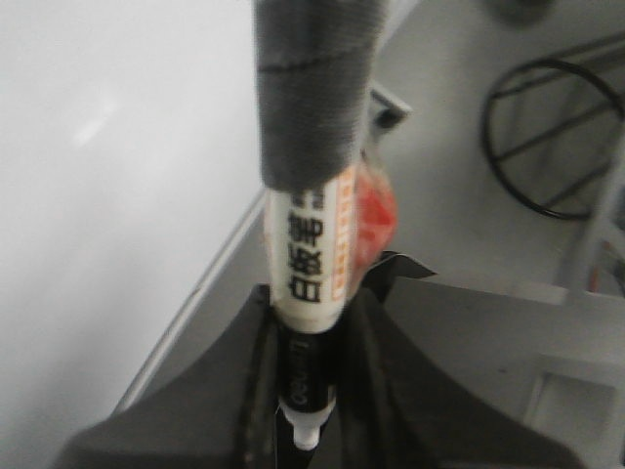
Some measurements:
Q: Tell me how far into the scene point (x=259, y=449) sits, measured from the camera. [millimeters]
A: About 66 millimeters.
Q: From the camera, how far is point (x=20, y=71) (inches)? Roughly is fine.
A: About 8 inches.
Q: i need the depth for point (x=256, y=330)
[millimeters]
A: About 97 millimeters.
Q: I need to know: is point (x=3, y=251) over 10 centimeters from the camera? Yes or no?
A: Yes.
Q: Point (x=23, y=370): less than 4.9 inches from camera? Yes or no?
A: No.
